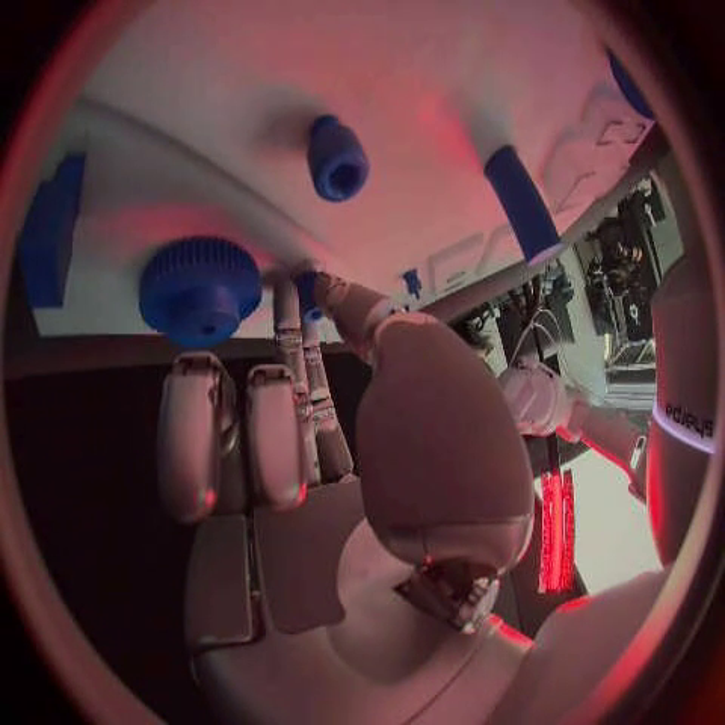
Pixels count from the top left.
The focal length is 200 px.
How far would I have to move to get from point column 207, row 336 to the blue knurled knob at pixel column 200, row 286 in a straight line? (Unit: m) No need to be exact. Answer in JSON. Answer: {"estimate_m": 0.03}
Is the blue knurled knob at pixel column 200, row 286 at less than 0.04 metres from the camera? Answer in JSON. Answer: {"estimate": false}
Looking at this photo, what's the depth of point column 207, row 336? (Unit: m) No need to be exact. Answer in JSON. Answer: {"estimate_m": 0.09}
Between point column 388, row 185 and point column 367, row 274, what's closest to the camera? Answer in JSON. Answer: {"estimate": "point column 388, row 185"}
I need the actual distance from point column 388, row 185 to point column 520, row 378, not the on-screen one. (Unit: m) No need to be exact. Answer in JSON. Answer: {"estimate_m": 0.31}
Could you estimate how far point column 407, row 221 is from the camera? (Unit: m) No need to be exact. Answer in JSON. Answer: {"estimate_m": 0.10}
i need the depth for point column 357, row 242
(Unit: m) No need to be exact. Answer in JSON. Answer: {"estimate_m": 0.11}
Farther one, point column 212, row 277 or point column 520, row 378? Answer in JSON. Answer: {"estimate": "point column 520, row 378"}
